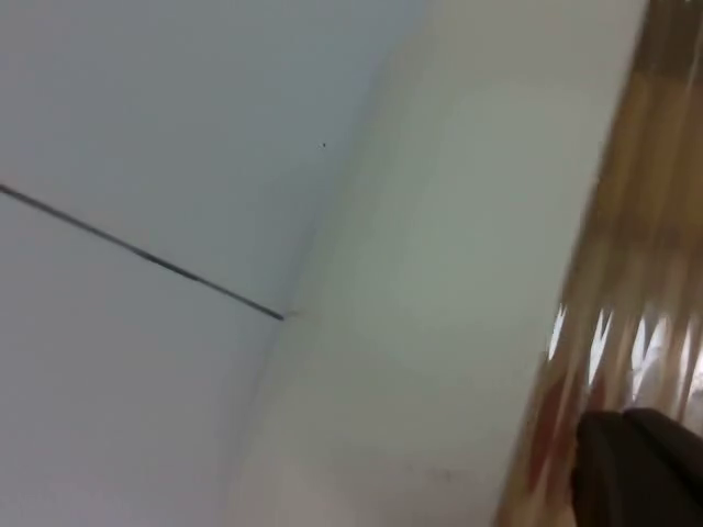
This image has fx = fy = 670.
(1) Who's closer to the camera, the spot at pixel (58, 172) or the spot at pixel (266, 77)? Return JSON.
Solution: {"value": "spot at pixel (58, 172)"}
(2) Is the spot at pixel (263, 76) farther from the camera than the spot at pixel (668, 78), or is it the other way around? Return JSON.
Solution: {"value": "spot at pixel (263, 76)"}
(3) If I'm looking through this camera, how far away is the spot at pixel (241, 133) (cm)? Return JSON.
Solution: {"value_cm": 37.1}
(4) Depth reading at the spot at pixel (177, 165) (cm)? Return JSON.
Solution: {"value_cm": 33.8}
